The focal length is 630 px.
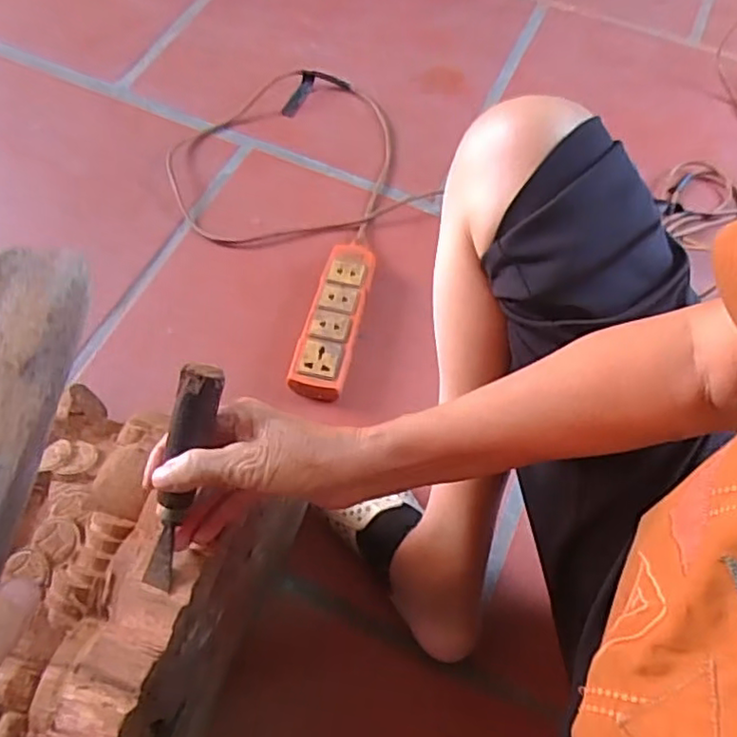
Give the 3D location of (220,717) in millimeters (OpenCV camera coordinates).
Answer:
(-130, 308, 560)

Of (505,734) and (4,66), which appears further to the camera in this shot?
(4,66)

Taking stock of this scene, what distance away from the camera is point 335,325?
2.379ft

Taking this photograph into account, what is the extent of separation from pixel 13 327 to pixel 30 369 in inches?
0.86

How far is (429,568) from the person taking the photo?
0.539 m

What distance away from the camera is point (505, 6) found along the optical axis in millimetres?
1096

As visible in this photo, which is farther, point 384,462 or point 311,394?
point 311,394

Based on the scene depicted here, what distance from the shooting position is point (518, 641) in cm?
60.6

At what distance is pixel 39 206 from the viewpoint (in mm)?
831

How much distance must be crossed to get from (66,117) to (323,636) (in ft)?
2.588

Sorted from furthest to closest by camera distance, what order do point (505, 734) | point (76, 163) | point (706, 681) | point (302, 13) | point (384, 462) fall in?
point (302, 13) → point (76, 163) → point (505, 734) → point (384, 462) → point (706, 681)

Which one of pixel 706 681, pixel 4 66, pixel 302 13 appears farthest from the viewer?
pixel 302 13

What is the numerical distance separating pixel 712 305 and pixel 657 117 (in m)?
0.760

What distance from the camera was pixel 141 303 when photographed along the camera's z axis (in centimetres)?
77.5

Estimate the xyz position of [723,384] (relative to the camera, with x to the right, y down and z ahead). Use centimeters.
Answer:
(19.5, 0.9, 34.9)

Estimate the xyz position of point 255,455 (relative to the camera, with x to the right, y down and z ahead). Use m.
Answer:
(-0.067, 0.052, 0.376)

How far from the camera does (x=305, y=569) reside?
623mm

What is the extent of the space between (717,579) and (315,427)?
0.732ft

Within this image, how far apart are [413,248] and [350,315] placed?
0.161 m

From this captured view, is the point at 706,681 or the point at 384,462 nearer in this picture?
the point at 706,681

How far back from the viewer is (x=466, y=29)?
107.0 centimetres

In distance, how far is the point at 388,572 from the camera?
1.842 ft

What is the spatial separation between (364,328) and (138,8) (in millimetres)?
745
